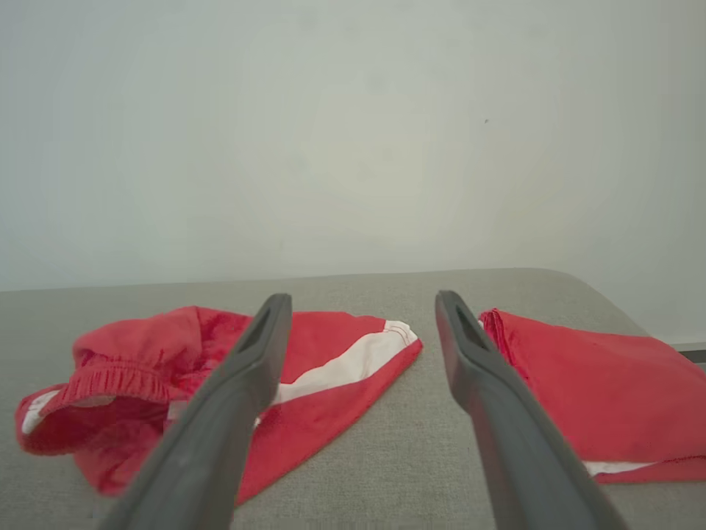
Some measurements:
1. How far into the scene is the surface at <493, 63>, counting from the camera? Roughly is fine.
56 cm
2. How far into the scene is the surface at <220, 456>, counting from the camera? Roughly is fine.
6 cm
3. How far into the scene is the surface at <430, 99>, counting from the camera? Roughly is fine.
59 cm
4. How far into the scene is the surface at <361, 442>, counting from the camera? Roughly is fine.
27 cm
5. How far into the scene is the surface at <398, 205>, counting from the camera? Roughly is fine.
65 cm
